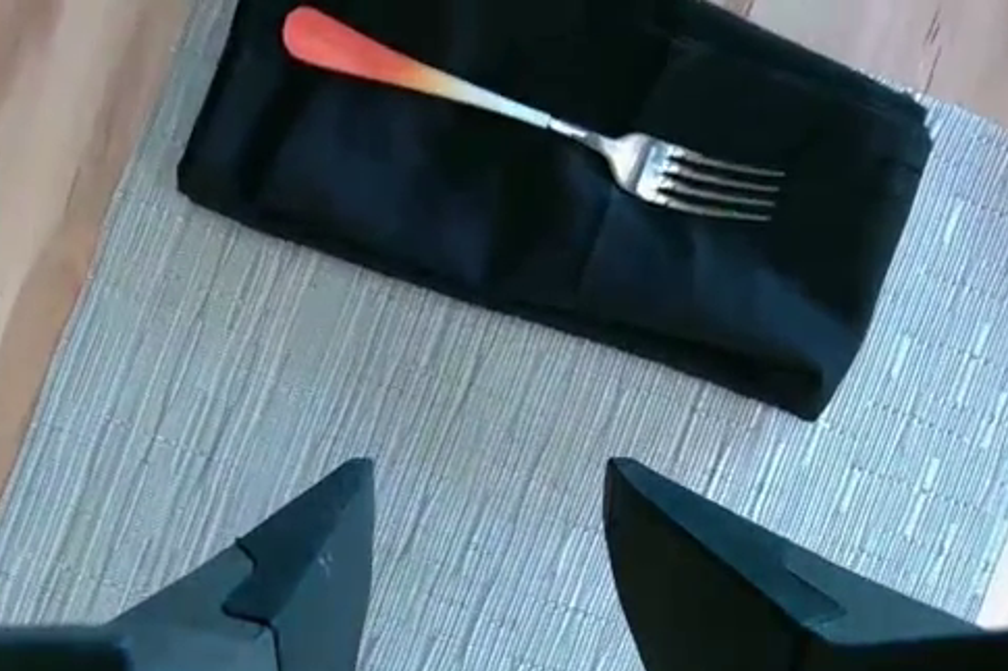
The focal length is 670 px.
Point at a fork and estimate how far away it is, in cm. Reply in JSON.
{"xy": [691, 183], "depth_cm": 23.4}
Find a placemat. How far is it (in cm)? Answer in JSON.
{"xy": [256, 364], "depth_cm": 24.0}
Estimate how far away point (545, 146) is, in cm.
22.8
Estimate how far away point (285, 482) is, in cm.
24.1
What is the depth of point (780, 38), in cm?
22.8
